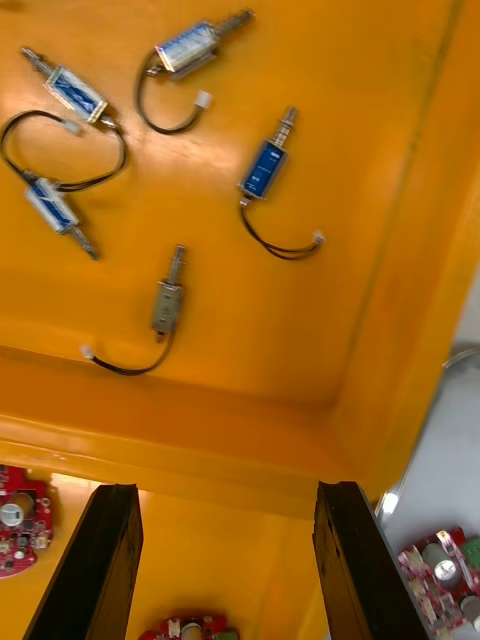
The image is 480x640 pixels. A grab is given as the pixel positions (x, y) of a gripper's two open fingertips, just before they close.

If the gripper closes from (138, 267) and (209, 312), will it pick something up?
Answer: Yes

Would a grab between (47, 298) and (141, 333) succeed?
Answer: No

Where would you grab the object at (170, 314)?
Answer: [[142, 286], [200, 301]]

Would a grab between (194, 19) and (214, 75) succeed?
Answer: Yes

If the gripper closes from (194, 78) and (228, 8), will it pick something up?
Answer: No

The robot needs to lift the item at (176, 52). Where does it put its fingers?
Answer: [[175, 20], [206, 87]]

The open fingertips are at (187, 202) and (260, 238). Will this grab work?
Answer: No

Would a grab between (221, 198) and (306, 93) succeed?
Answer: No

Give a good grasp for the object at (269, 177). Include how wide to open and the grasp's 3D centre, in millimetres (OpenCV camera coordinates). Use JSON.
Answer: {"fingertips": [[243, 138], [300, 171]], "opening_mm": 37, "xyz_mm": [23, -87, 220]}

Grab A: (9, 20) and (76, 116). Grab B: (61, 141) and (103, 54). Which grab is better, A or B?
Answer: B

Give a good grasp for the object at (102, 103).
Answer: [[55, 121], [91, 62]]

